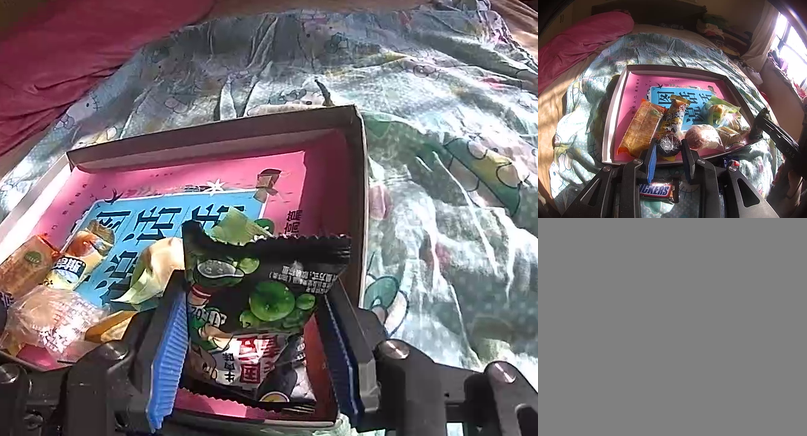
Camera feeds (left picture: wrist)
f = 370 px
Now determine: the spot at column 82, row 392 or the rumpled patterned quilt at pixel column 503, row 184, which is farther from the camera?
(1) the rumpled patterned quilt at pixel column 503, row 184 (2) the spot at column 82, row 392
(1) the rumpled patterned quilt at pixel column 503, row 184
Estimate how far from the lens the spot at column 520, row 367 is.
(1) 28.7 centimeters (2) 60.9 centimeters (3) 13.5 centimeters (4) 6.4 centimeters
(3) 13.5 centimeters
Say how far the rumpled patterned quilt at pixel column 503, row 184 is from the spot at column 94, row 324.
(1) 24.3 centimeters (2) 14.1 centimeters
(1) 24.3 centimeters
Looking at this photo, what's the depth of the spot at column 94, row 324?
(1) 4.2 centimeters (2) 8.5 centimeters (3) 17.3 centimeters (4) 34.9 centimeters
(3) 17.3 centimeters
Can you tell me whether the spot at column 261, row 97 or the spot at column 446, row 76 is closer to the camera?
(1) the spot at column 261, row 97 (2) the spot at column 446, row 76
(2) the spot at column 446, row 76
Please report the distance between the lens and the spot at column 461, row 227.
(1) 18.1 centimeters (2) 8.7 centimeters
(1) 18.1 centimeters
how far between the spot at column 82, row 392 and the spot at column 446, row 76
(1) 40.4 centimeters (2) 78.7 centimeters
(1) 40.4 centimeters
Depth estimate for the spot at column 386, row 289, please.
(1) 12.2 centimeters (2) 26.3 centimeters (3) 17.9 centimeters
(3) 17.9 centimeters
